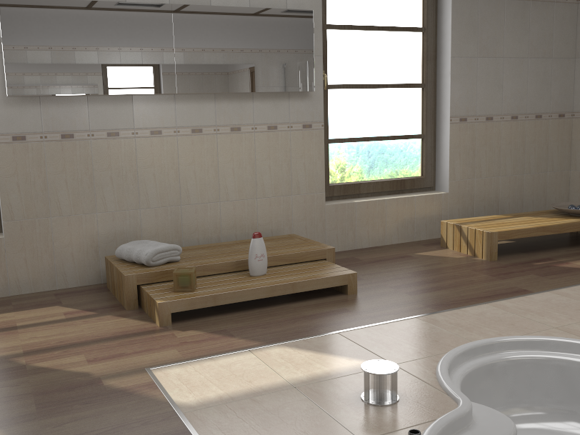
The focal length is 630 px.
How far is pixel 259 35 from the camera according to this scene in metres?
4.62

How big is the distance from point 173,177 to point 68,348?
171cm

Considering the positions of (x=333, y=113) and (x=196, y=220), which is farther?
(x=333, y=113)

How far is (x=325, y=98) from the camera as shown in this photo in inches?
205

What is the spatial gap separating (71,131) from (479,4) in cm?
364

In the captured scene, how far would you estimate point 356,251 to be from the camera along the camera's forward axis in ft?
17.3

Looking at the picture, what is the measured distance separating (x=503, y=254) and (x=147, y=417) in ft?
11.3

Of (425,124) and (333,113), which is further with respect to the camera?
(425,124)

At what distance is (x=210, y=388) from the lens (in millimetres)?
2650

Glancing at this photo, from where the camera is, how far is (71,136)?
165 inches

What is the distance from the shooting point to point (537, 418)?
10.1 ft

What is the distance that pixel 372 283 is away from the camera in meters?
4.23

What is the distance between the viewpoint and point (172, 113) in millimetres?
4485

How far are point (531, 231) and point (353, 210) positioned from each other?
1.37m

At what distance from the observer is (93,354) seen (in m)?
3.06

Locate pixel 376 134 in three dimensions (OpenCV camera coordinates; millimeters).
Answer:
(741, -715, 5510)

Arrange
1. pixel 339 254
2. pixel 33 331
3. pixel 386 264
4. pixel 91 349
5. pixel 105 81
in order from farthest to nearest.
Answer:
pixel 339 254, pixel 386 264, pixel 105 81, pixel 33 331, pixel 91 349

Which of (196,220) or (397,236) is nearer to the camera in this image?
(196,220)

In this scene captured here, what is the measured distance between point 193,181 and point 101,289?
102 centimetres

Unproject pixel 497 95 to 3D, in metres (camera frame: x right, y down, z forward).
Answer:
(1.87, -1.10, 5.82)

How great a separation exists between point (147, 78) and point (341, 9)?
1.83 metres

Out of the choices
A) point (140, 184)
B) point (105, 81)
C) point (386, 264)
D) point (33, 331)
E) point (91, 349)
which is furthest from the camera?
point (386, 264)

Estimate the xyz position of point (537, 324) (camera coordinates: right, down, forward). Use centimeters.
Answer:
(129, 56, 336)
